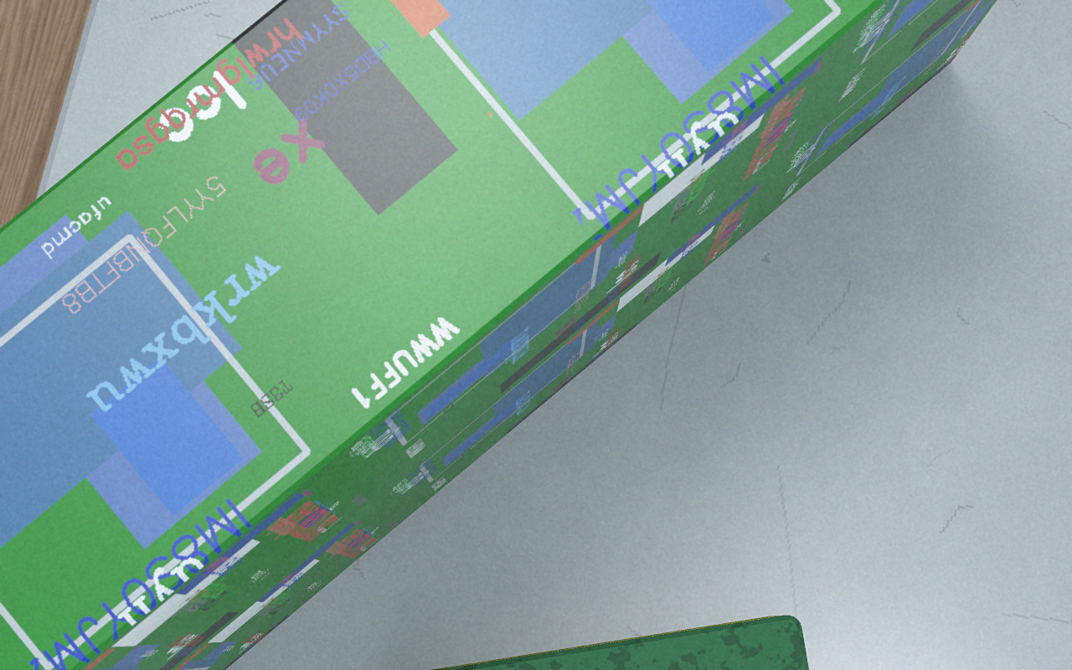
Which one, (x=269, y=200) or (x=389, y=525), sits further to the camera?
(x=389, y=525)

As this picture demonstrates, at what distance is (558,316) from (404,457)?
0.131 ft

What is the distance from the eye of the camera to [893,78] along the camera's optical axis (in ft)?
1.558

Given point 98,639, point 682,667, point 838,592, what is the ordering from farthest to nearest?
point 838,592 → point 682,667 → point 98,639

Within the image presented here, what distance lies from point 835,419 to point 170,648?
189 millimetres

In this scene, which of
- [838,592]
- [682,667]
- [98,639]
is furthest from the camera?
[838,592]

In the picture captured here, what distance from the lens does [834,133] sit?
0.486m

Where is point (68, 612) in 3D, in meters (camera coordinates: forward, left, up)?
(0.341, 0.067, -0.040)

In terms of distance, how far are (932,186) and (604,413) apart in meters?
0.092

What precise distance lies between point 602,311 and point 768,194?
2.48 inches

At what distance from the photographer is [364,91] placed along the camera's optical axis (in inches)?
13.80

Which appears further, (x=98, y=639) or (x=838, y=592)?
(x=838, y=592)

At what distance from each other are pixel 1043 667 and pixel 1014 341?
74mm

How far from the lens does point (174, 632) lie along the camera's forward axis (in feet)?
1.280

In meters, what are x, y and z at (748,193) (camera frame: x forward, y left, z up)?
(0.462, -0.041, 0.027)

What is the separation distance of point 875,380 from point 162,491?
23.7 centimetres

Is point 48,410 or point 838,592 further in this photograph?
point 838,592

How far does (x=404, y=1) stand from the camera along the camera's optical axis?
0.352m

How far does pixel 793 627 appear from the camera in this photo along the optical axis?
49.8cm

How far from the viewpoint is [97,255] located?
348 mm

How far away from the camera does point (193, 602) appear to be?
373 millimetres

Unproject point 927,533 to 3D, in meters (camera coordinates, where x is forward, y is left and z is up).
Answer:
(0.536, -0.088, -0.045)

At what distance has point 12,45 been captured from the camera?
47.97 inches
